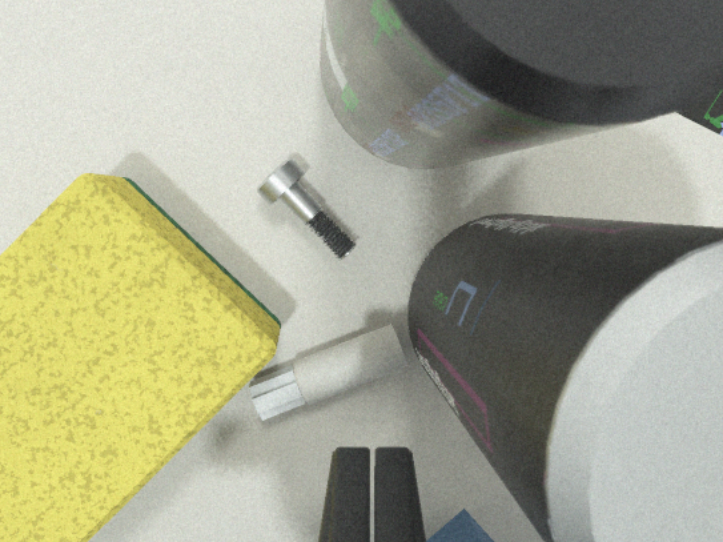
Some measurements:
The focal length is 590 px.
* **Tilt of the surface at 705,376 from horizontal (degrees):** 0
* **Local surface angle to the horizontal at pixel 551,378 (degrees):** 90
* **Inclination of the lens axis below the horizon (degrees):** 81
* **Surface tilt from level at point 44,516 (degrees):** 0
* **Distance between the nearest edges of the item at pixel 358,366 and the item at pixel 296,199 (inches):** 1.0
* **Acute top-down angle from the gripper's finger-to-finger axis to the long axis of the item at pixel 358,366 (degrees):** 20
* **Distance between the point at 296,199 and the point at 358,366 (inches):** 2.2
